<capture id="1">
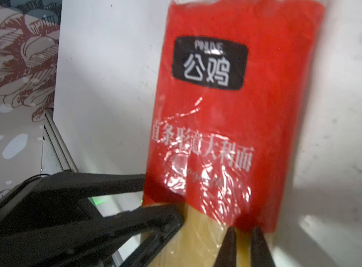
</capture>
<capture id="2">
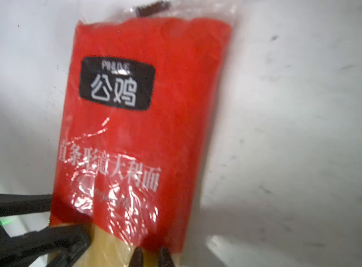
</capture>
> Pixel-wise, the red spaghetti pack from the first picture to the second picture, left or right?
left
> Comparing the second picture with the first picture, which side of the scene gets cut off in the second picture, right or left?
left
